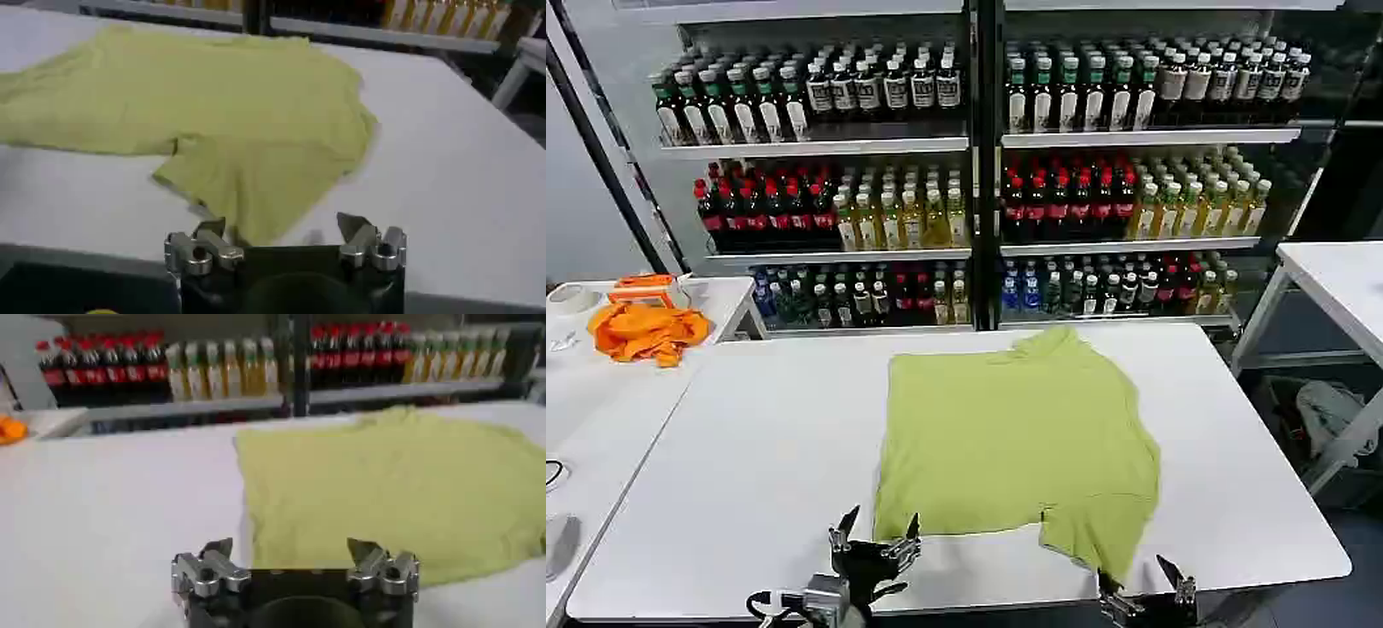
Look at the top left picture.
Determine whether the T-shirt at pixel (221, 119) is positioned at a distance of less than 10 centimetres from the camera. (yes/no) no
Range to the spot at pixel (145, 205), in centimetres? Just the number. 23.0
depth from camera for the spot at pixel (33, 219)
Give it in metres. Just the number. 0.211
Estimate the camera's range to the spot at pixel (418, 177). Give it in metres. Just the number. 0.290
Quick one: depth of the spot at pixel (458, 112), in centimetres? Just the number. 40.4
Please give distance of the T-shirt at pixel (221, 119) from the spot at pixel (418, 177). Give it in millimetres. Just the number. 226
